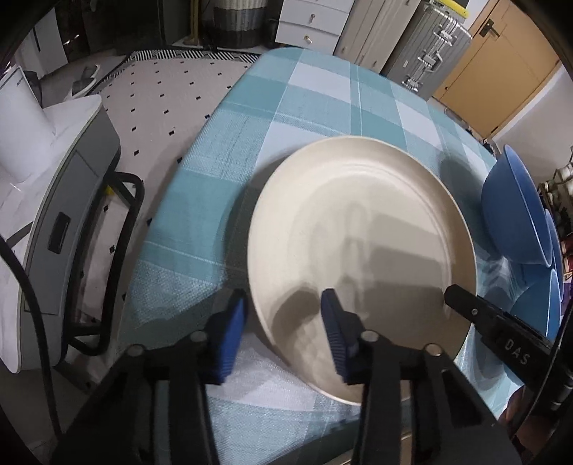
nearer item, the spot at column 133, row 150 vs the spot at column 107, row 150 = The spot at column 107, row 150.
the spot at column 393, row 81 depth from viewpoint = 92.7 cm.
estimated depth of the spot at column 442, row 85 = 110.2 cm.
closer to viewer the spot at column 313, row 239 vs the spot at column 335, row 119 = The spot at column 313, row 239.
